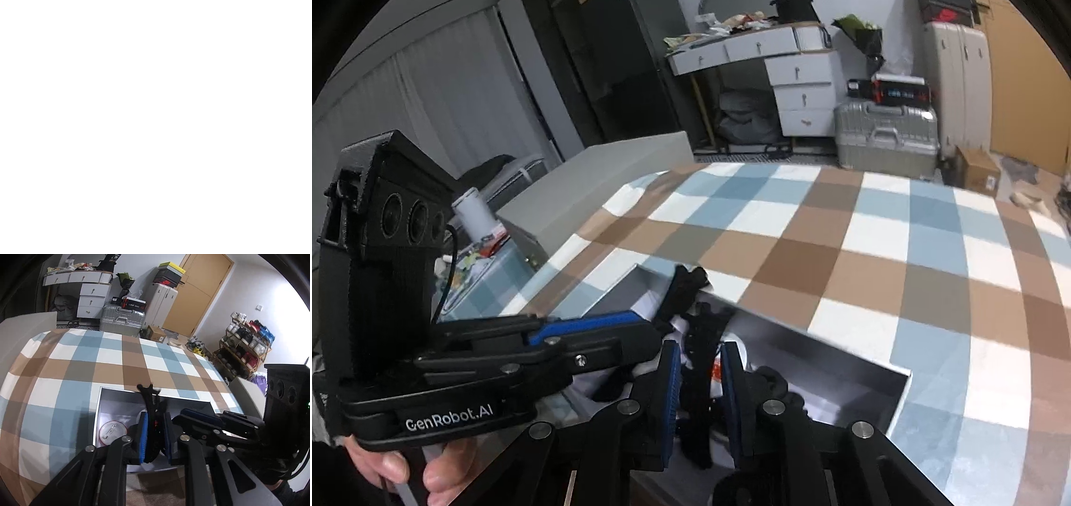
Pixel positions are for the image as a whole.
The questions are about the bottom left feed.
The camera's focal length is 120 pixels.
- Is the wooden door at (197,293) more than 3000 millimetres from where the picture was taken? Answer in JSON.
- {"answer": false}
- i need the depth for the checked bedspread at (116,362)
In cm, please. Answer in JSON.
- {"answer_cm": 27.0}
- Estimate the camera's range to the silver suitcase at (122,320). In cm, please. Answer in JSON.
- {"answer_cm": 110.1}
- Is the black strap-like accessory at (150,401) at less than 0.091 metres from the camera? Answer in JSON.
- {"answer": false}
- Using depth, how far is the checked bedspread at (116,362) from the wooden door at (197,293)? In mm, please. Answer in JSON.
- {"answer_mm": 2228}
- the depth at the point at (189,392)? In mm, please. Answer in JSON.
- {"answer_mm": 302}
